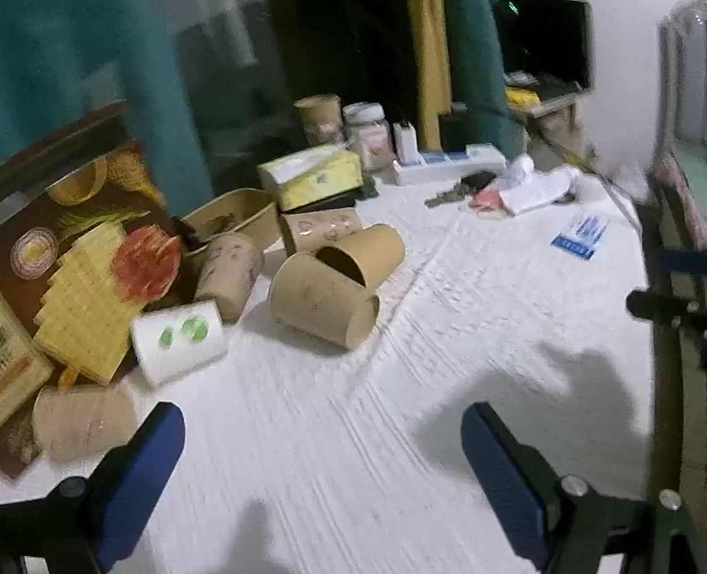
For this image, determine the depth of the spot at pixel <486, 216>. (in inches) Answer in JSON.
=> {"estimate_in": 19.0}
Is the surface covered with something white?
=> Yes, a white cloth.
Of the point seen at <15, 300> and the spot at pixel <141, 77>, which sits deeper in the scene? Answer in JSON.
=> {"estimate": "spot at pixel <141, 77>"}
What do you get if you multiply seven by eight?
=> Seven times eight is fifty-six.
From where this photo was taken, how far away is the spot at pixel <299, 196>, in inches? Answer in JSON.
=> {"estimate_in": 20.1}
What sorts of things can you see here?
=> There are paper cups, a printed box, a yellow carton, jars, keys, a white cloth and curtains.
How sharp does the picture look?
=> Rather soft and grainy.
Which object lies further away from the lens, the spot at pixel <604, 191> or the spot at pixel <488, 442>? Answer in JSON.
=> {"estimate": "spot at pixel <604, 191>"}
